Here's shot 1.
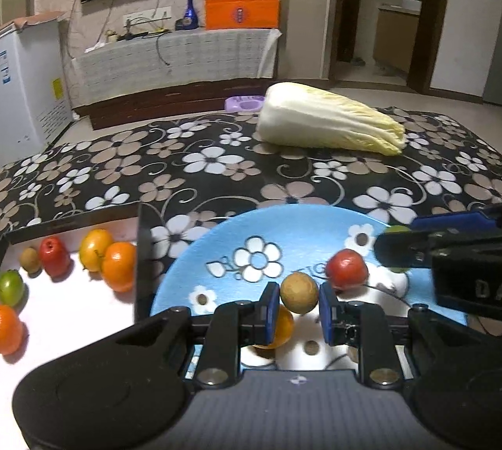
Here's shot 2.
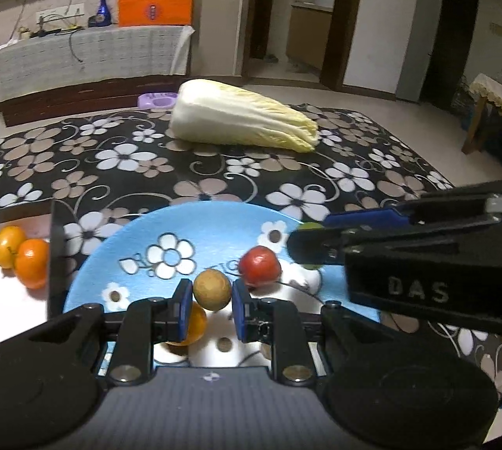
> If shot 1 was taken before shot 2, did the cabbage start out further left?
no
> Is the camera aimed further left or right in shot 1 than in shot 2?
left
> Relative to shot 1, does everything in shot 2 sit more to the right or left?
left
